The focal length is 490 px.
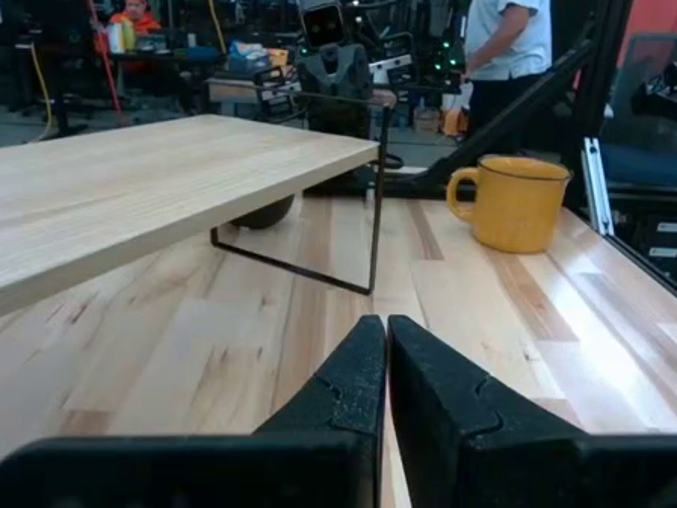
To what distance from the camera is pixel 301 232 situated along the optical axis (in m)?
0.628

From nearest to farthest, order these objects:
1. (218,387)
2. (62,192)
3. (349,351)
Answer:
1. (349,351)
2. (62,192)
3. (218,387)

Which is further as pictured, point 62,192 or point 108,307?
point 108,307

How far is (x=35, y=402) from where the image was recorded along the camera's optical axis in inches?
13.09

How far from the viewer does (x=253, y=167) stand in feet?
1.147

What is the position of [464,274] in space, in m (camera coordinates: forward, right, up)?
(0.544, 0.140, -0.023)

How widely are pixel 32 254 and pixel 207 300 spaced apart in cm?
26.7

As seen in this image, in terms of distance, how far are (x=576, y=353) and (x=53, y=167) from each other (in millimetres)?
432

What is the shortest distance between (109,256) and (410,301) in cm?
31.8

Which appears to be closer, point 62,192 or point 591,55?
point 62,192

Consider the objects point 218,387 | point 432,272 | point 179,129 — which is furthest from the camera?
point 432,272

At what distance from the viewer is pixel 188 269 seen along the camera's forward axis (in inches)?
20.55

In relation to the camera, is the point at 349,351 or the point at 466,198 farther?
the point at 466,198

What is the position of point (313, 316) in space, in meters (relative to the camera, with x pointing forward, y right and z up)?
(0.451, -0.023, -0.058)

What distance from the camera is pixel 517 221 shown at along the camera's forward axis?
1.893 ft

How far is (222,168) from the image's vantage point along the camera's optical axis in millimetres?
340

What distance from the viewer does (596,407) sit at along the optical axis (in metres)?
0.362

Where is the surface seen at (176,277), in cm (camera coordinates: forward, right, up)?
(50.3, -16.7, -2.4)

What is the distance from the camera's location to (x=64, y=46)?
3703mm

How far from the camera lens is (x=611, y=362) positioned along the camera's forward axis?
16.31 inches

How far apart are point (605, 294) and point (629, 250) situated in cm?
16.0

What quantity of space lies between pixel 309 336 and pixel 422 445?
0.349 metres

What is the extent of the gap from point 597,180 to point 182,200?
0.647 m
